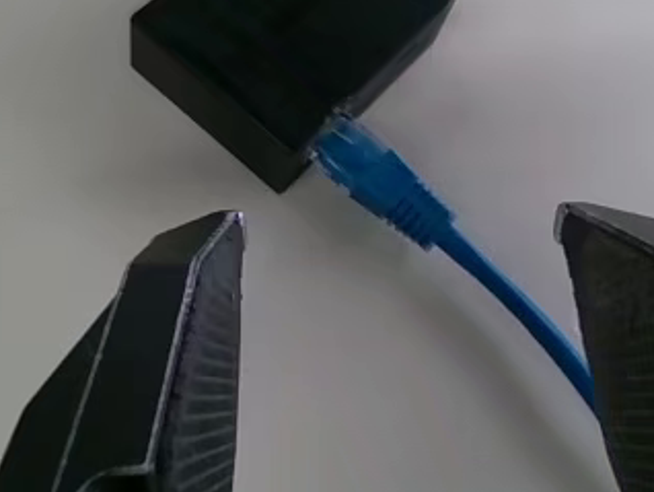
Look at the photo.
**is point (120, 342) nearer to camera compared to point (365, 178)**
yes

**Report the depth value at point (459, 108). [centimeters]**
From where the picture was taken, point (459, 108) is about 20.5 centimetres away.

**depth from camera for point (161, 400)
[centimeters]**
From where the picture was taken, point (161, 400) is about 6.6 centimetres away.

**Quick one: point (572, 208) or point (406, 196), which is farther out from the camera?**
Comparing point (406, 196) with point (572, 208), the object at greater depth is point (406, 196).

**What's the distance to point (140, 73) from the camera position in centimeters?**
The distance between the lens and point (140, 73) is 18.2 centimetres.

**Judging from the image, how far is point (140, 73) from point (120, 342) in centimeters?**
The estimated distance from point (120, 342) to point (140, 73) is 12.4 centimetres.

